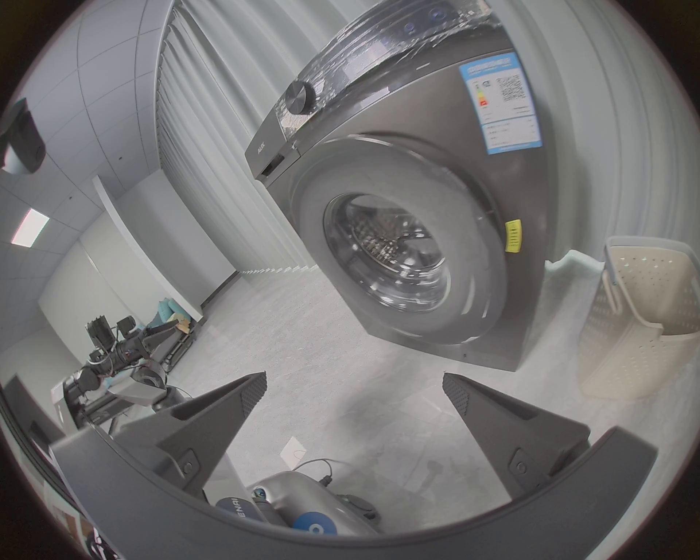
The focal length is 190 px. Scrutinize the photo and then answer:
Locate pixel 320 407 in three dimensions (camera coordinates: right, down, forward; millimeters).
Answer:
(-119, 519, 676)

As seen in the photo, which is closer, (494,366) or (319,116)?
(319,116)

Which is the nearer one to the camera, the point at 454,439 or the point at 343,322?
the point at 454,439

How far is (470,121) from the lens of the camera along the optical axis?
0.16 m

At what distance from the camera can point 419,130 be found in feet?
0.66

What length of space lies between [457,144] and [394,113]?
0.302 ft

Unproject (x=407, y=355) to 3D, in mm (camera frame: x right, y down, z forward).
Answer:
(220, 294, 687)

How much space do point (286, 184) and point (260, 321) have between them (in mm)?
1400

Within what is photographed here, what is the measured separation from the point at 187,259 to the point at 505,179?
4365 mm

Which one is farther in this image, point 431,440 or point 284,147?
point 431,440

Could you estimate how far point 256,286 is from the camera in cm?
237.3

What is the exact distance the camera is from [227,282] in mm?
3647

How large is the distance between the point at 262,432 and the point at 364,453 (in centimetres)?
51.4

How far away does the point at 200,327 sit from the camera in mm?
2422

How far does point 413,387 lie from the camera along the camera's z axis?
57.9cm

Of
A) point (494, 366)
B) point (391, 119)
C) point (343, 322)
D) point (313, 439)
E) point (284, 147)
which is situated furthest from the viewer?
point (343, 322)

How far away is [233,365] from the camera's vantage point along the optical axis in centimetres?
120.7

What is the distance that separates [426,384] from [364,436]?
27.2cm

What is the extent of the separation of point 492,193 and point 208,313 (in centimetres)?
373.1

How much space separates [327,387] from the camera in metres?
0.74

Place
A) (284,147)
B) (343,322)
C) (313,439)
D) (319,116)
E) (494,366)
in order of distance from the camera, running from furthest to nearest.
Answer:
(343,322) > (313,439) > (494,366) > (284,147) > (319,116)

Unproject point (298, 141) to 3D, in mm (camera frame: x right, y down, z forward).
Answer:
(-98, -263, 307)

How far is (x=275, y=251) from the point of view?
2.01 meters
